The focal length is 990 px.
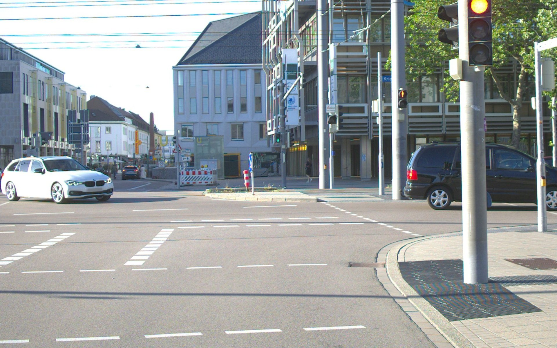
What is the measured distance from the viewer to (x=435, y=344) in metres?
8.08

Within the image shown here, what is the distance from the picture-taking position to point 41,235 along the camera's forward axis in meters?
19.1

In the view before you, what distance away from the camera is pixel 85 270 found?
513 inches

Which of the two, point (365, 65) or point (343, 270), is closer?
point (343, 270)

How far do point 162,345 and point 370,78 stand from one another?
6008 centimetres

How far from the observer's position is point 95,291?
1103cm

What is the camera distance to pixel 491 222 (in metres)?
21.8

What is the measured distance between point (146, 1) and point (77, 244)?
59.4 ft

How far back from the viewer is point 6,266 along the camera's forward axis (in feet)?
44.6

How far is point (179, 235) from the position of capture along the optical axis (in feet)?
62.5

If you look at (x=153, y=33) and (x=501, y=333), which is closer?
(x=501, y=333)

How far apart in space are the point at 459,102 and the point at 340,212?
4319 cm

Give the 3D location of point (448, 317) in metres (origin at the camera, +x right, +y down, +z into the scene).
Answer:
(1.62, 1.38, 9.40)

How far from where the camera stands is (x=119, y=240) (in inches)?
702

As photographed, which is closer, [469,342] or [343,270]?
[469,342]

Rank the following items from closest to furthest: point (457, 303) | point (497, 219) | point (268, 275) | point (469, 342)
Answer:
point (469, 342), point (457, 303), point (268, 275), point (497, 219)

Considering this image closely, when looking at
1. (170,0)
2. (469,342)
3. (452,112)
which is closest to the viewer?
(469,342)

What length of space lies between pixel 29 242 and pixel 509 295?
378 inches

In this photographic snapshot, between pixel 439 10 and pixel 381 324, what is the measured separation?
49.6m

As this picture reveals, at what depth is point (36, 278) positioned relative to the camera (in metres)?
12.2

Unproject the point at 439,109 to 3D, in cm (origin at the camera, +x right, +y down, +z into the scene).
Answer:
(1098, -413, 6727)

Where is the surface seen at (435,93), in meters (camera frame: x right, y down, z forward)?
(11.24, -5.43, 70.44)

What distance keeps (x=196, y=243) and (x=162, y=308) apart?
728 cm
